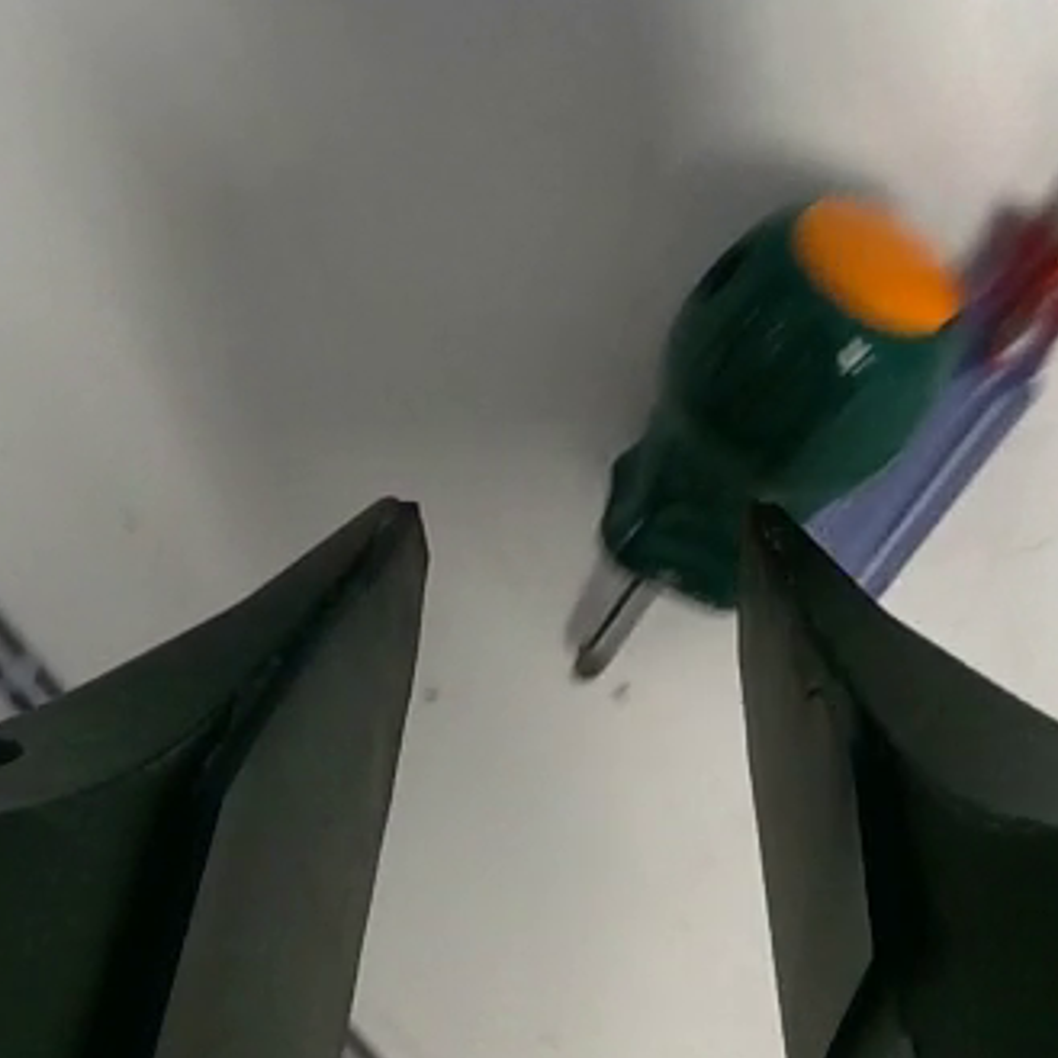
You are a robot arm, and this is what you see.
Roughly how long would you say the orange cap is?
2.1 cm

Find the distance between the orange cap and the camera.
15.2 cm

